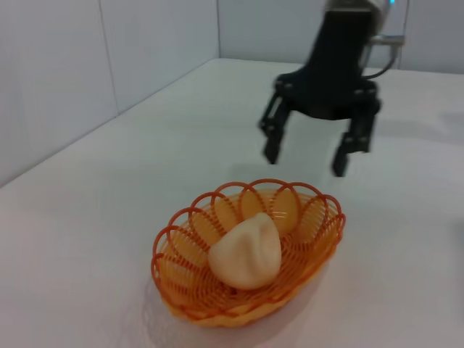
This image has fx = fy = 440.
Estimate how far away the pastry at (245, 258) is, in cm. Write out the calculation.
Real size ≈ 5.7 cm
Opposite edges: (215, 275), (279, 239)
Size in pixels = √((279 − 215)² + (275 − 239)²) = 73 px
Distance from the camera = focal length × real size ÷ size in pixels = 440 × 5.7 ÷ 73 = 34.4 cm
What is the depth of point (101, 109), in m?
0.632
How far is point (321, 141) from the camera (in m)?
0.580
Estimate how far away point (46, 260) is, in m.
0.392
